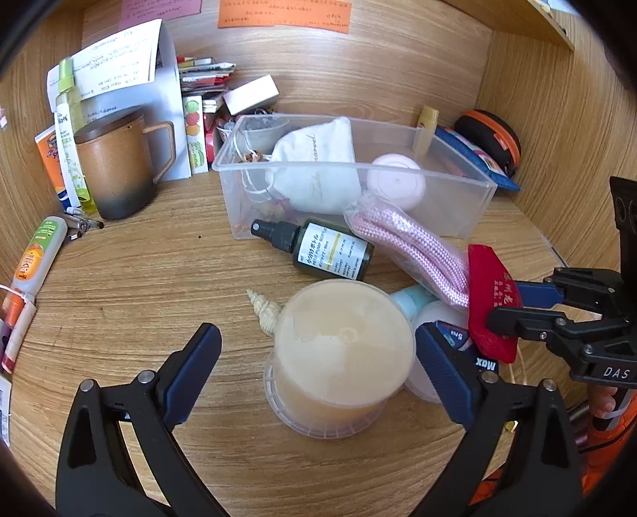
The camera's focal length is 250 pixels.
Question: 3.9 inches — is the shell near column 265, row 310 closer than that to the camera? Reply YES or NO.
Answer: NO

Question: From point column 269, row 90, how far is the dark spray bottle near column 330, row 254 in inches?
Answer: I get 10.2 inches.

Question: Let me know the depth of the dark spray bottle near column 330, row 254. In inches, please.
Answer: The dark spray bottle near column 330, row 254 sits about 6.5 inches away.

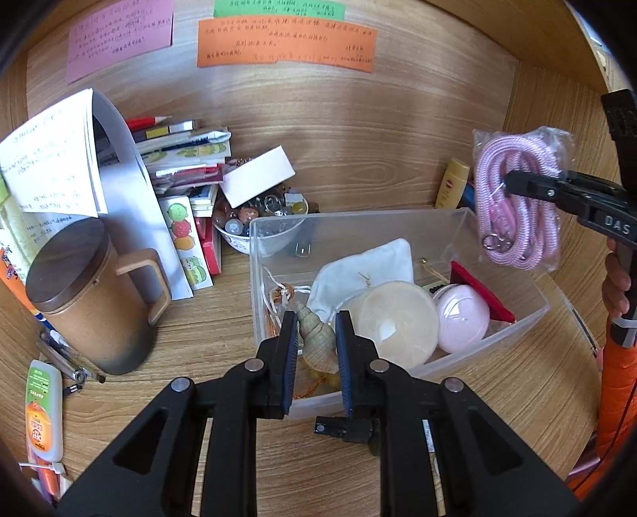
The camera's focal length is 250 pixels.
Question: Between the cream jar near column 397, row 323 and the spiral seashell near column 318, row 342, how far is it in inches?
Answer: roughly 1.8 inches

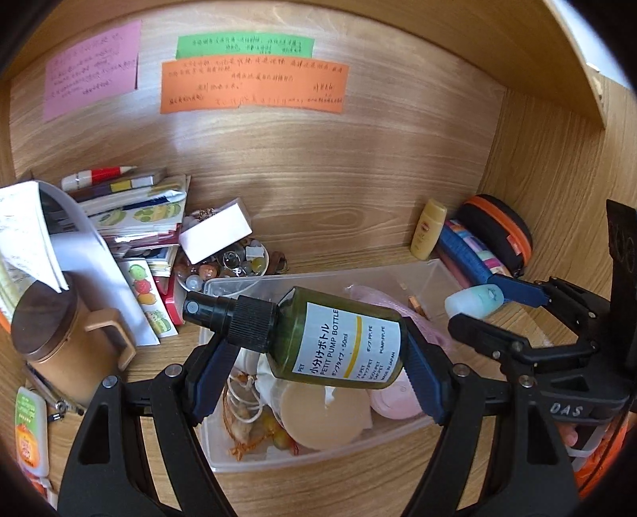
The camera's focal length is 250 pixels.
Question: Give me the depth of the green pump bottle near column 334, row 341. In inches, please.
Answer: It's about 3.4 inches away.

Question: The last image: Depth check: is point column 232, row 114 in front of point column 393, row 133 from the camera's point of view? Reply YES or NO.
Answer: YES

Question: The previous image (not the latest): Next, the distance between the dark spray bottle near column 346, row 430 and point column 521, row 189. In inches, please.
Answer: approx 8.2 inches

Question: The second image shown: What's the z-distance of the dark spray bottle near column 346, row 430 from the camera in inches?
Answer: 5.1 inches, roughly.

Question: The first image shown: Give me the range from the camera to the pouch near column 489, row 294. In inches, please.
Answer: It's about 5.0 inches away.

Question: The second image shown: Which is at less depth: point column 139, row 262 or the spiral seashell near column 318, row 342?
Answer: The spiral seashell near column 318, row 342 is nearer.

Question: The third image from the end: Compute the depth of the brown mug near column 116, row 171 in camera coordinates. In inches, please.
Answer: It's about 6.8 inches away.

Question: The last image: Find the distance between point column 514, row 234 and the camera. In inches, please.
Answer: It's 11.5 inches away.

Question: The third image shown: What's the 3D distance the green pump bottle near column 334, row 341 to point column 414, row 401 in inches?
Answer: Estimated: 5.7 inches.

